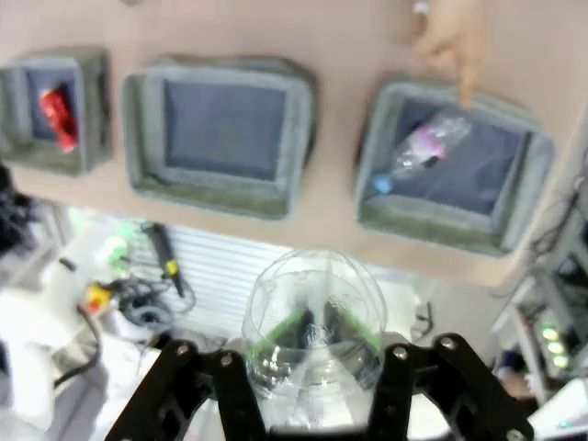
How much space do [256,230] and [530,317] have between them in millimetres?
2056

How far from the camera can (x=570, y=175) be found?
125.7 centimetres

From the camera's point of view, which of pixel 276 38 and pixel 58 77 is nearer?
pixel 276 38

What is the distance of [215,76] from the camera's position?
1.555 feet

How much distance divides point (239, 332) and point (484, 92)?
36.91 inches

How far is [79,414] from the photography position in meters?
2.210

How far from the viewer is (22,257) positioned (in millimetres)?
2212

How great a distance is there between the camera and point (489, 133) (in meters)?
0.448

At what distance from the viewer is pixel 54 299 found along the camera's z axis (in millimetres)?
630

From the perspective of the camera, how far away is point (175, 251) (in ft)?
2.933

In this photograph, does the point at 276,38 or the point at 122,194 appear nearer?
the point at 276,38

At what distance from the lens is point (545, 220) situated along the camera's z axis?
141.2cm

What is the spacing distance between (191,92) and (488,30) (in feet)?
1.527

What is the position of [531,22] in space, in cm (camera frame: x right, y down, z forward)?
(35.7, -30.9, 34.1)

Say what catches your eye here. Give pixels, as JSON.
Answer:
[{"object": "cup", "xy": [312, 294]}]

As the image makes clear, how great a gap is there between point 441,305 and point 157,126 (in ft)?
5.945

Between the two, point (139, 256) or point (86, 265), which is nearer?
point (86, 265)

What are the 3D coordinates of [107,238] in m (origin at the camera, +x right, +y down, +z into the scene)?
(-0.515, 0.026, 0.847)
